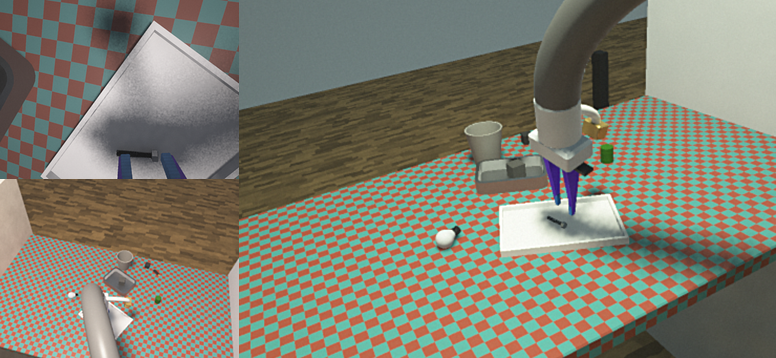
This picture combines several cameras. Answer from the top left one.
From the fingertips, the distance to the bolt comes to 23 millimeters.
